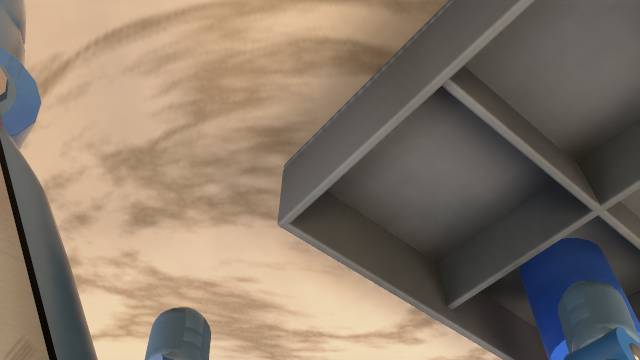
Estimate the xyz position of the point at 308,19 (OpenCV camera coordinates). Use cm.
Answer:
(-0.3, -4.6, 16.8)

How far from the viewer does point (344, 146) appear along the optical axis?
16.7cm

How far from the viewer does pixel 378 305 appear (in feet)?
0.813

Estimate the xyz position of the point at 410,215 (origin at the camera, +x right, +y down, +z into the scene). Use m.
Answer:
(0.033, 0.013, 0.211)

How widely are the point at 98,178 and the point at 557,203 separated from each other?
158 mm

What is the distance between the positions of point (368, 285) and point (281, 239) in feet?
0.142

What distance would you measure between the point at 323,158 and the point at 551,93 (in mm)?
73

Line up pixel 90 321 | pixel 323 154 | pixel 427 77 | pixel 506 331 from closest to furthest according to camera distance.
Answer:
pixel 427 77 < pixel 323 154 < pixel 506 331 < pixel 90 321

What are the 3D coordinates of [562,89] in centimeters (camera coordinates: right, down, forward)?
(7.4, -2.8, 17.8)

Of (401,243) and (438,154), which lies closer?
(438,154)

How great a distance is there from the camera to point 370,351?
0.268 meters

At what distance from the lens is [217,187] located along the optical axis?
20.8cm

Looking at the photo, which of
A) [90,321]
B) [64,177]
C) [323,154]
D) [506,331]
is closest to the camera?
[323,154]

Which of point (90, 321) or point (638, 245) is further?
point (90, 321)

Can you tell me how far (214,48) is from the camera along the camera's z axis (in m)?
0.174

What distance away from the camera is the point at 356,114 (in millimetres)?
173

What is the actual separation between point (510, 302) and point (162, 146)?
15.2 cm

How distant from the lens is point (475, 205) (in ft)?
0.682

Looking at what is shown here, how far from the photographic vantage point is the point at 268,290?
24.3 centimetres

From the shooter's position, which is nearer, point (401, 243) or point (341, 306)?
point (401, 243)

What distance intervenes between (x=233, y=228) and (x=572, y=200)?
11.9cm

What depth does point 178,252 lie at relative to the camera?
22.9 cm

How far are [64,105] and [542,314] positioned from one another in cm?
17.7
